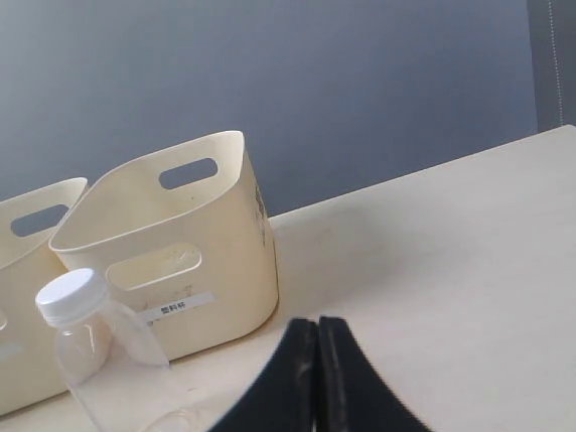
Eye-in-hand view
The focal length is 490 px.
How far is it, along the gripper's heading, from the fingertips to the bottle @ <112, 367>, in cm? No need to be exact. -> 17cm
For the next grasp on the bottle @ <112, 367>, shift left or shift right? -> left
